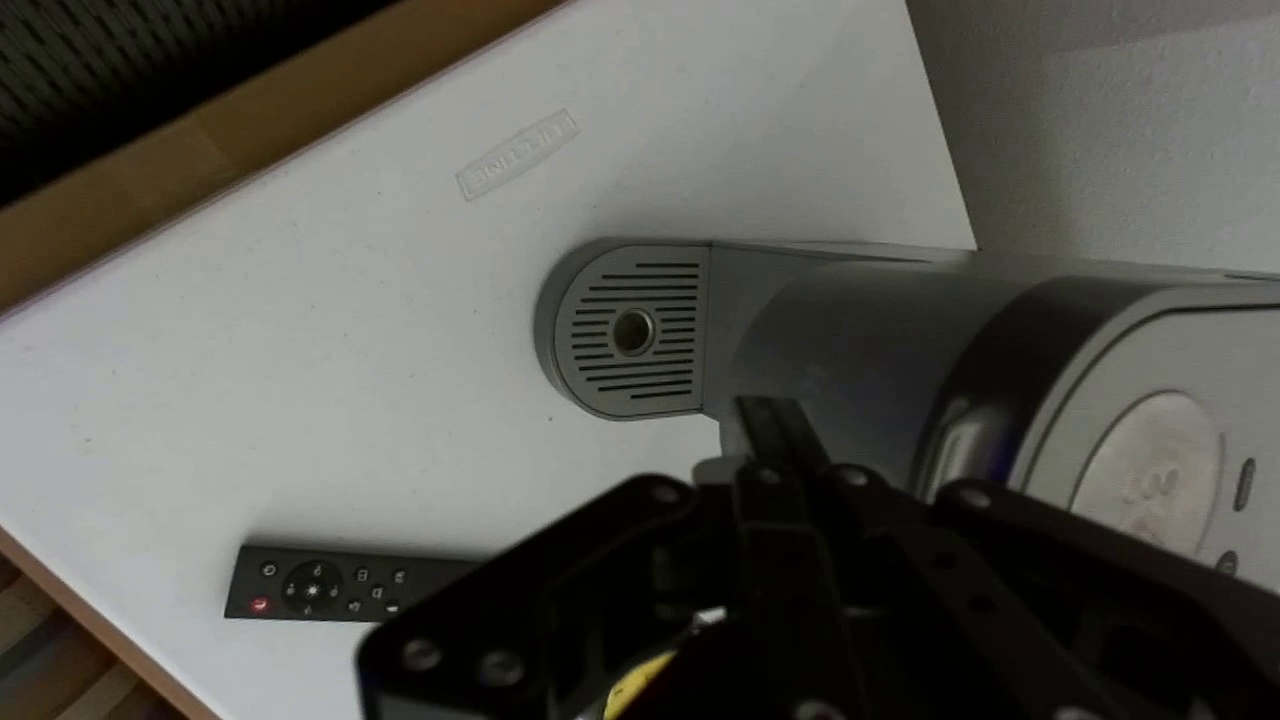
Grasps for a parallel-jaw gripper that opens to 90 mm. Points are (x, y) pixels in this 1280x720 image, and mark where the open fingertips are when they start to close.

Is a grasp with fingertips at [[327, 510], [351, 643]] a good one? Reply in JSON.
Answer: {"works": true}

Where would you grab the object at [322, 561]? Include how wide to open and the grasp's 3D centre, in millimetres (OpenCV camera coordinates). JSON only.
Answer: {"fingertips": [[334, 630], [360, 529]], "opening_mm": 60, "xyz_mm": [-163, 121, 409]}

